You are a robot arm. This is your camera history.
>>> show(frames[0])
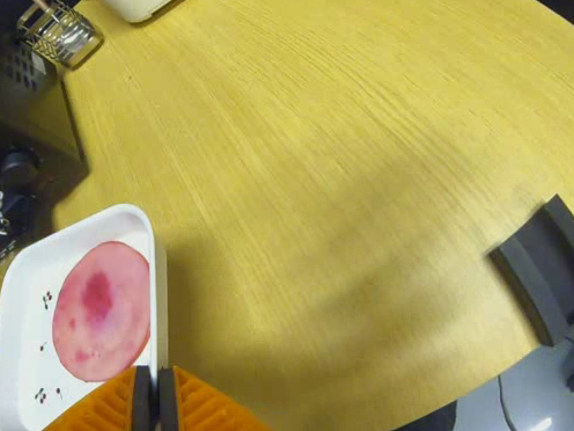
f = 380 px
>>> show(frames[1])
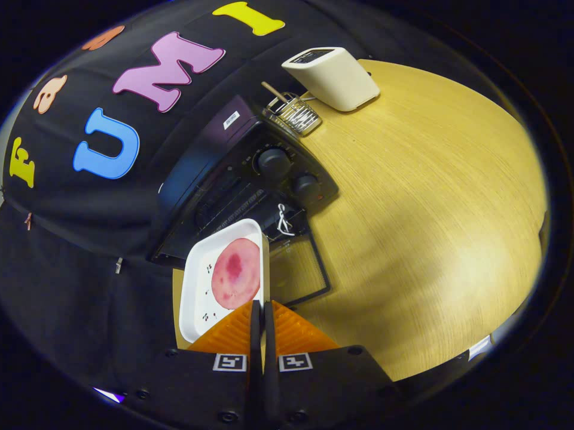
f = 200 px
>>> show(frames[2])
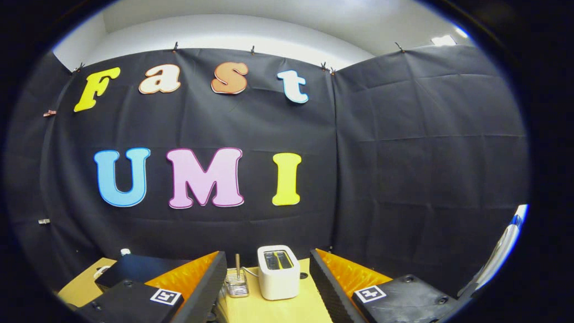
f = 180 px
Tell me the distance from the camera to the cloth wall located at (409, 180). From where the picture was taken, the cloth wall located at (409, 180) is about 78.6cm away.
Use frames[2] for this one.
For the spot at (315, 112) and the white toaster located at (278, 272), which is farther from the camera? Between the spot at (315, 112) and the white toaster located at (278, 272), the one lying at greater depth is the spot at (315, 112).
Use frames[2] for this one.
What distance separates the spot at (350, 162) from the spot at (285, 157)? In the real scene, the spot at (350, 162) and the spot at (285, 157) are separated by 43.6cm, point to point.
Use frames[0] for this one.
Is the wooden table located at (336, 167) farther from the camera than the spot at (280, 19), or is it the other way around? Comparing the spot at (280, 19) and the wooden table located at (336, 167), the more distant object is the spot at (280, 19).
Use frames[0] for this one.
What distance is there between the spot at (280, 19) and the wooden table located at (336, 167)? The actual distance between the spot at (280, 19) and the wooden table located at (336, 167) is close to 19.4cm.
